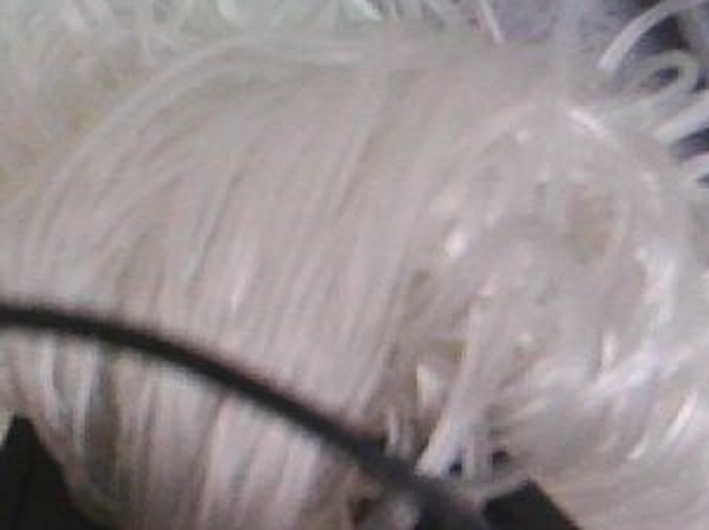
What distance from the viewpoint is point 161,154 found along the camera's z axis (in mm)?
106

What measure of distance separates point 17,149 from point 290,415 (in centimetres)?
6.1

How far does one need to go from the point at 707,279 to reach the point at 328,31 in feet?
0.14

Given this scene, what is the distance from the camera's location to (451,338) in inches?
3.99

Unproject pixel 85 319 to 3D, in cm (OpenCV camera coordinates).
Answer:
(-2.3, 0.5, 9.8)

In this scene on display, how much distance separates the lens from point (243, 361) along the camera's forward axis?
3.79 inches

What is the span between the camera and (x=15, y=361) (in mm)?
101

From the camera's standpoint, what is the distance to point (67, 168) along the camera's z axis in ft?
0.35

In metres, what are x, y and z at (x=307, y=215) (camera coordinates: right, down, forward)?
(-0.004, -0.004, 0.101)

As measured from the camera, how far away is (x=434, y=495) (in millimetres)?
94

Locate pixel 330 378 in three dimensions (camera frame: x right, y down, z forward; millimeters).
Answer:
(-2, 10, 97)

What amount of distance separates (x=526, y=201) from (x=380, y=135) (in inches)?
0.57

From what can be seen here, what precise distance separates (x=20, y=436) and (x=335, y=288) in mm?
32

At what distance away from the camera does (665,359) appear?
0.364 ft

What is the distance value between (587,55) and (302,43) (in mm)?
120

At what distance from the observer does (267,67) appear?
0.11 meters

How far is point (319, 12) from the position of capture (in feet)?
0.55
